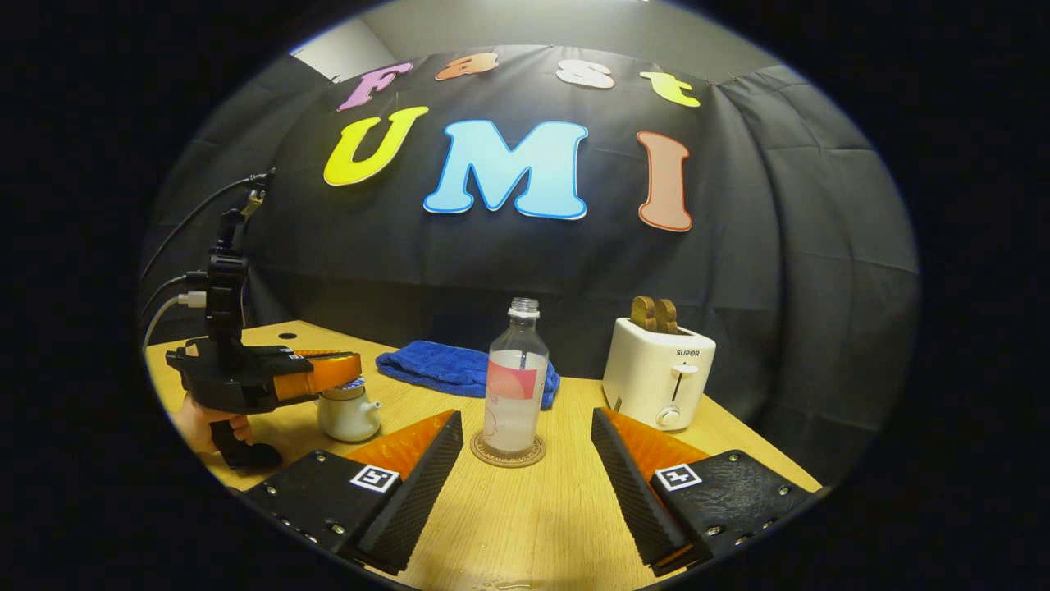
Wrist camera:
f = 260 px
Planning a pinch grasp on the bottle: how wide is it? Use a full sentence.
The bottle is approximately 0.053m in width.
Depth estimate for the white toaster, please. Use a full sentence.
The white toaster is at a depth of 0.287m.
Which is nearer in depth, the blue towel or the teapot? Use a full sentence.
Of the blue towel and the teapot, nearest the camera position is the teapot.
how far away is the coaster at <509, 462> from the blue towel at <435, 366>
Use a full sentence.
The blue towel at <435, 366> and the coaster at <509, 462> are 0.246m apart.
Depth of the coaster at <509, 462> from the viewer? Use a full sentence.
The coaster at <509, 462> lies at roughly 0.236m from the camera.
